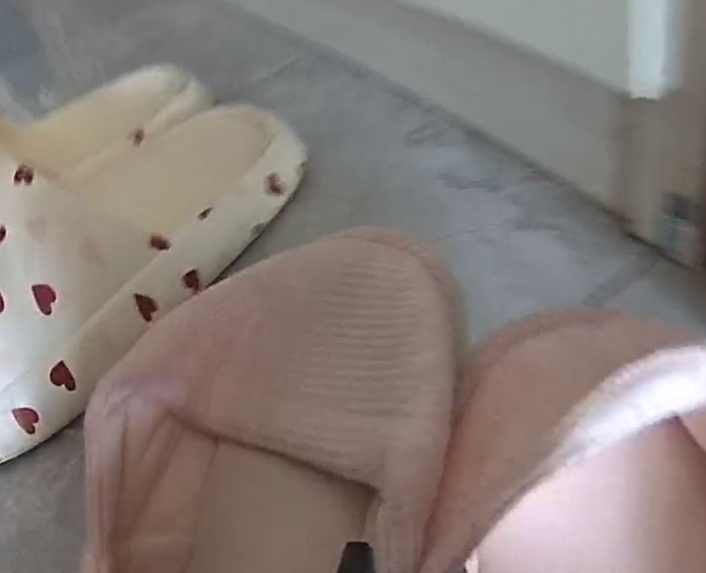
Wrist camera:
For the spot at (124, 291) and the spot at (439, 179), whose distance to the camera is larger? Format: JSON
=> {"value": "spot at (439, 179)"}
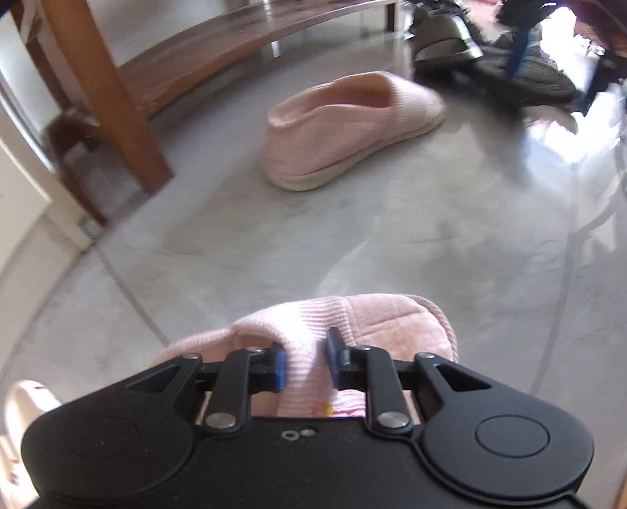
For the spot at (286, 225) and the spot at (239, 32), whose distance to the camera is larger? Format: JSON
=> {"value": "spot at (239, 32)"}
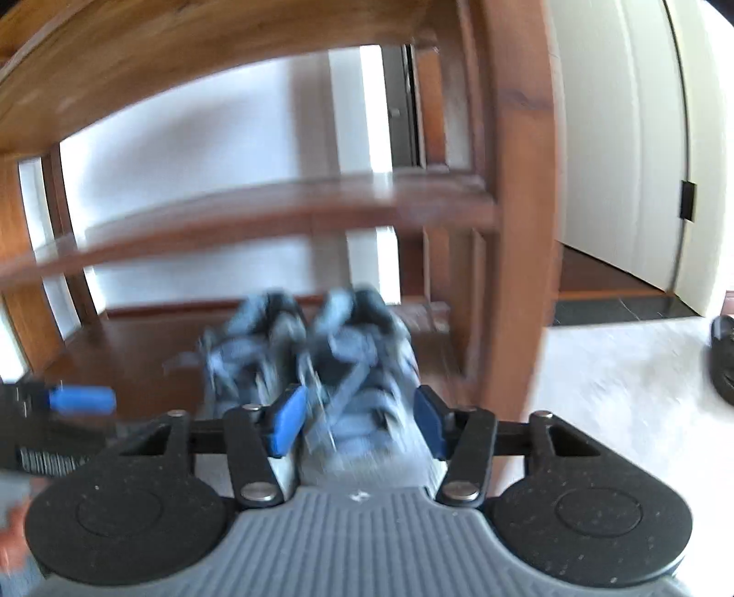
For the spot at (591, 422) and the spot at (282, 148), whose distance to the camera is larger? Format: JSON
=> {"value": "spot at (282, 148)"}
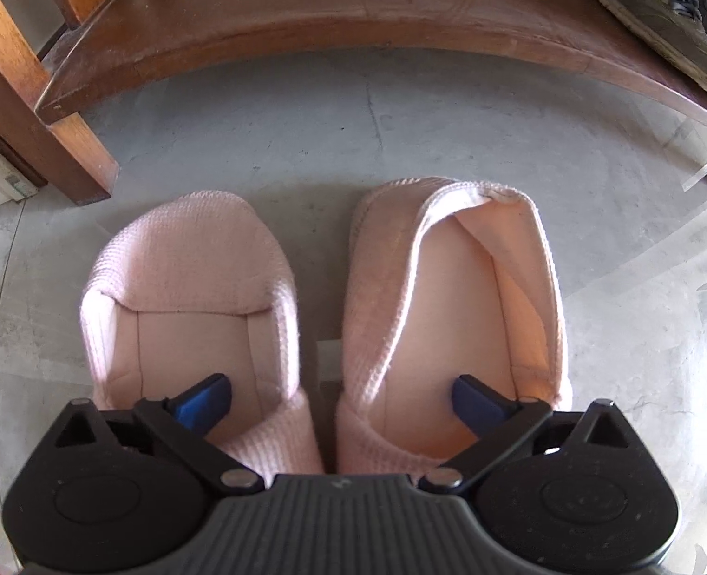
For the spot at (217, 44) and the spot at (278, 238), whose distance to the camera is larger? Format: JSON
=> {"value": "spot at (278, 238)"}
